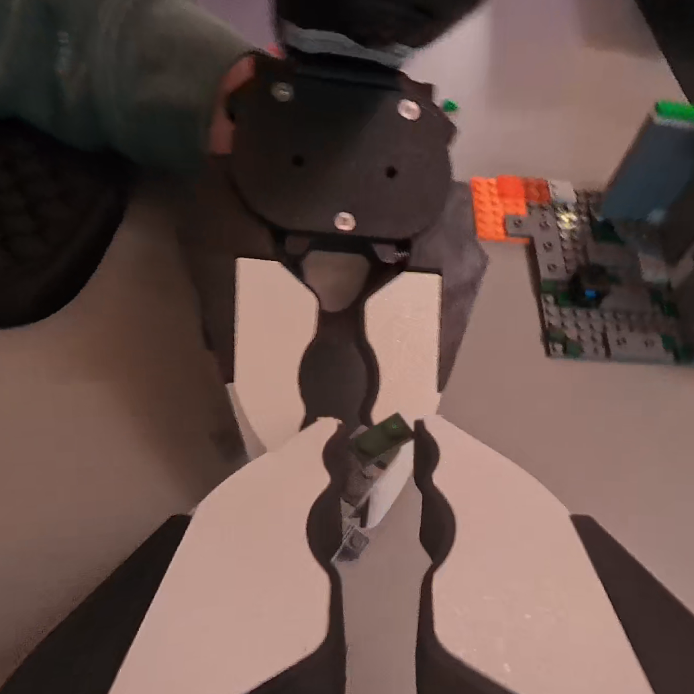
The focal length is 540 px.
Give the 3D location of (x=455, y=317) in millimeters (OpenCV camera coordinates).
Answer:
(38, -8, 194)

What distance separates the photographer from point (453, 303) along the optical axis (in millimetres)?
194

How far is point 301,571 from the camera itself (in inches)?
3.08

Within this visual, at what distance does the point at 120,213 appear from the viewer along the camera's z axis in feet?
1.024

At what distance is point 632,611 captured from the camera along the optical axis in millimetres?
68

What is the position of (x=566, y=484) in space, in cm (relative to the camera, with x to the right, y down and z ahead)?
(10.6, 6.6, 24.5)

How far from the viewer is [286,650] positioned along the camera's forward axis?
65 millimetres

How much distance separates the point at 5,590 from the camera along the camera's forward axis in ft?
0.662

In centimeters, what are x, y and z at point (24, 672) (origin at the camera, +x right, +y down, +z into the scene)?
(-4.1, 4.1, 6.4)

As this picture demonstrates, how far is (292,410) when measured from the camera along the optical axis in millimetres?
183

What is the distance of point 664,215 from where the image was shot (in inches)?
13.16

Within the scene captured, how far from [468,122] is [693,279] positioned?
0.180m

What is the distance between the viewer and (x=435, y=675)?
63 millimetres
